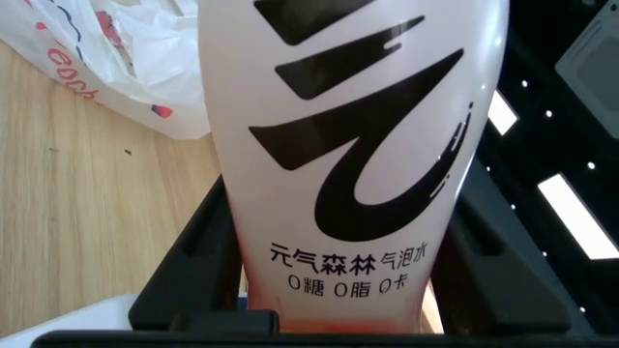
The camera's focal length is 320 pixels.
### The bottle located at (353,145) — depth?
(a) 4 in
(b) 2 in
b

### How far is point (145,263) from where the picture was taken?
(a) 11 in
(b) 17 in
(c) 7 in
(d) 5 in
c

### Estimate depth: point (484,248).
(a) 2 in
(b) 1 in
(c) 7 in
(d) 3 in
d

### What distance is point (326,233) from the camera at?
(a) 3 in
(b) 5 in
a

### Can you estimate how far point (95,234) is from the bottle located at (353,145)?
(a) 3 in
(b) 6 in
b

